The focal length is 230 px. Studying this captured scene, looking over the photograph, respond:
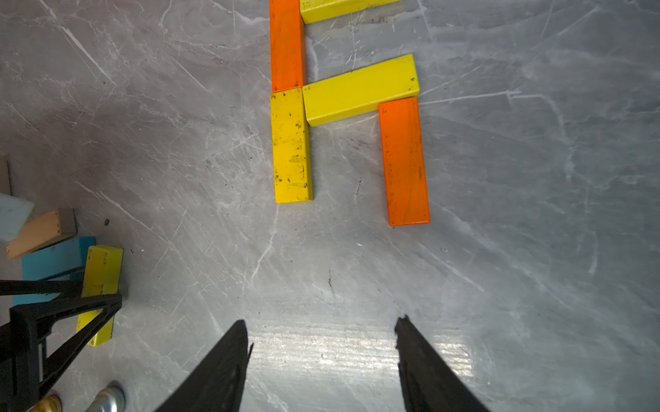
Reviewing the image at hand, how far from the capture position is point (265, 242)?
20.9cm

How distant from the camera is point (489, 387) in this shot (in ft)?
0.54

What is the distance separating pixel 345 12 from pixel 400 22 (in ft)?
0.16

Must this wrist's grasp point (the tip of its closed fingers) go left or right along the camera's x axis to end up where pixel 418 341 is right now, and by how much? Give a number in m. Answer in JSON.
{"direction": "right", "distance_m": 0.032}

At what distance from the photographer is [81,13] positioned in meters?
0.29

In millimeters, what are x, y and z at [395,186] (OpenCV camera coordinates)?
(54, -10, 173)

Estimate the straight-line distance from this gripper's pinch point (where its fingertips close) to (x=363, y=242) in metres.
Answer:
0.10

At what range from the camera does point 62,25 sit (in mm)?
296

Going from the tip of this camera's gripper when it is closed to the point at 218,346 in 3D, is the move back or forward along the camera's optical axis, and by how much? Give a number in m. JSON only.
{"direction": "back", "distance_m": 0.017}

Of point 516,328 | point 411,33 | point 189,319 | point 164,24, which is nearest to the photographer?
point 516,328

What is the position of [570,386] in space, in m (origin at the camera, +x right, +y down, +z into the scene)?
(0.164, 0.114, 0.153)

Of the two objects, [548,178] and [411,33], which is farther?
[411,33]

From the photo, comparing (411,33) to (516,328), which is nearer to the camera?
(516,328)

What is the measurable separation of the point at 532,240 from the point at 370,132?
0.14 m

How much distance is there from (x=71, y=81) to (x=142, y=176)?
0.17 meters

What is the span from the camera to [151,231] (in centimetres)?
24.0

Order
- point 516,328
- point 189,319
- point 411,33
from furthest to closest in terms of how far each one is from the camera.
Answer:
point 189,319 → point 411,33 → point 516,328

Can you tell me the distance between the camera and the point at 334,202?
7.77 inches

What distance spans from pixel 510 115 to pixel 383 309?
0.17m

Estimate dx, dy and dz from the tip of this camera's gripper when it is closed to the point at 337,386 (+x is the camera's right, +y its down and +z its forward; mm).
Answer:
(11, 88, 91)

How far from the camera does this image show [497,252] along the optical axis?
6.60 inches

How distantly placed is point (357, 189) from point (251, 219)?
10.1cm

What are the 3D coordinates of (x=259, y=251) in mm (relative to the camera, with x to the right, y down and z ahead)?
(-58, 43, 210)

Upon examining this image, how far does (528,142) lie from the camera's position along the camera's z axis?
0.551 feet

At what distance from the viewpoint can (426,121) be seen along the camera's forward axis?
7.29 inches

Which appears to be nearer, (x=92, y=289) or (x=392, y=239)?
(x=392, y=239)

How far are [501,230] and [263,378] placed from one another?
222 millimetres
